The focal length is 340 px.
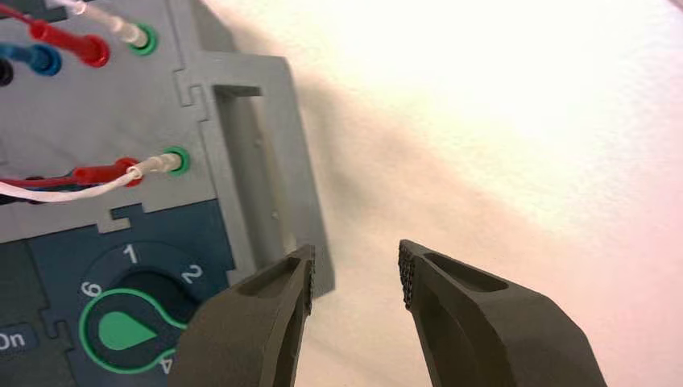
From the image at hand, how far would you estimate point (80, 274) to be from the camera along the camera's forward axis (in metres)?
0.175

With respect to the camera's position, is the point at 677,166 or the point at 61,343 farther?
the point at 677,166

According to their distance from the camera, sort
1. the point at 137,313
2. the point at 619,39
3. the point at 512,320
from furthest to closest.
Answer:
1. the point at 619,39
2. the point at 137,313
3. the point at 512,320

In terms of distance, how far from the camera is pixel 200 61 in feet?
0.528

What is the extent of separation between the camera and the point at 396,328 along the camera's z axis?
0.273 m

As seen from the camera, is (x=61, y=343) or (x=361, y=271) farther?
(x=361, y=271)

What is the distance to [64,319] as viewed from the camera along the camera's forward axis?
0.178m

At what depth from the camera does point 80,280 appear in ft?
0.575

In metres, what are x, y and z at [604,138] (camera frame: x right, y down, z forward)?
(0.198, -0.040, 0.254)

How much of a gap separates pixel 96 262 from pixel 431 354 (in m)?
0.168

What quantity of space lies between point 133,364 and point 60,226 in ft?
0.257

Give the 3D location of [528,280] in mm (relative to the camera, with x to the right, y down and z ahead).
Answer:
(149, 70, 269)

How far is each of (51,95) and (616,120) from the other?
0.355m

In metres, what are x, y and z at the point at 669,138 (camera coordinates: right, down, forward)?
(0.247, -0.040, 0.255)

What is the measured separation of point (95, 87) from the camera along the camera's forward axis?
16.2cm

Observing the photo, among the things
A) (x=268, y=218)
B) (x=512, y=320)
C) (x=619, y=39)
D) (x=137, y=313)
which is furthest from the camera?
(x=619, y=39)

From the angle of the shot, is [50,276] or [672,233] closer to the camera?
[50,276]

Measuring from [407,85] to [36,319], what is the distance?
0.262 m

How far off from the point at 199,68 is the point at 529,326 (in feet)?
0.538

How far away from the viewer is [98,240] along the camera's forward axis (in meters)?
0.172

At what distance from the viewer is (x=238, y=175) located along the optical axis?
174mm

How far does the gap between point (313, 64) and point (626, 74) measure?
0.747ft

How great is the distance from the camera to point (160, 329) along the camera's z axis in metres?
0.157
